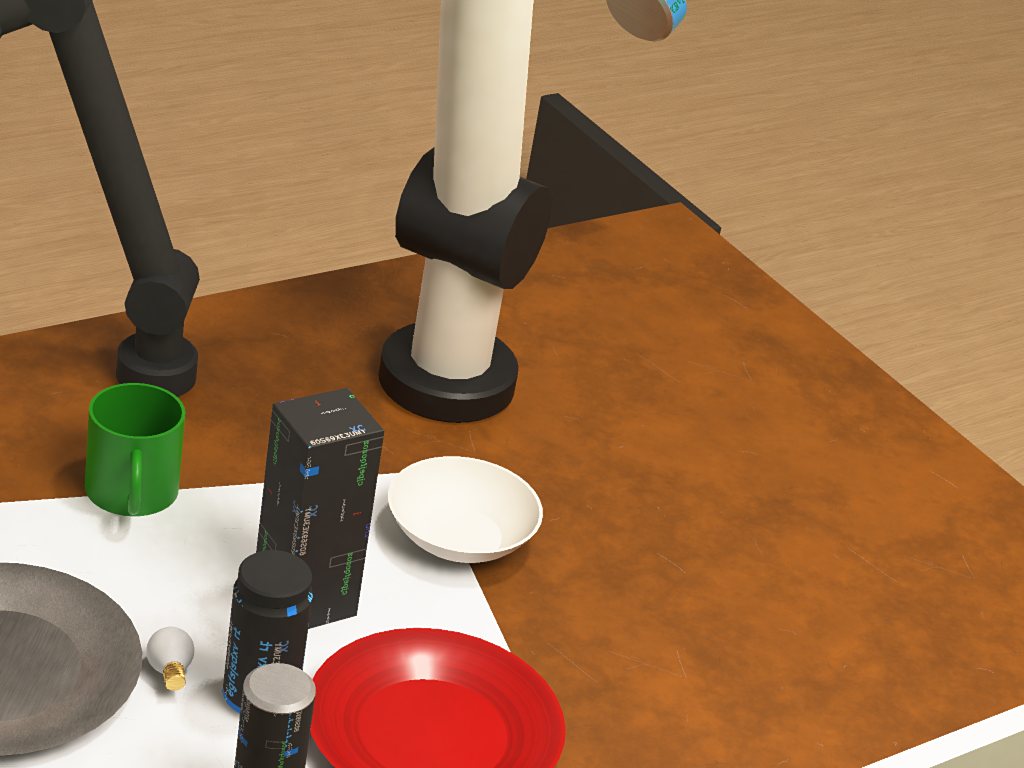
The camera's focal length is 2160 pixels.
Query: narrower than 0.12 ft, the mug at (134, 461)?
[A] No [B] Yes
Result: A
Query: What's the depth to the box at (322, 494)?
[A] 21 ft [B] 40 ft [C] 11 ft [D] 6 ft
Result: D
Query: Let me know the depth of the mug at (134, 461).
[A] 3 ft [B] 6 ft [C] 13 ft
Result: B
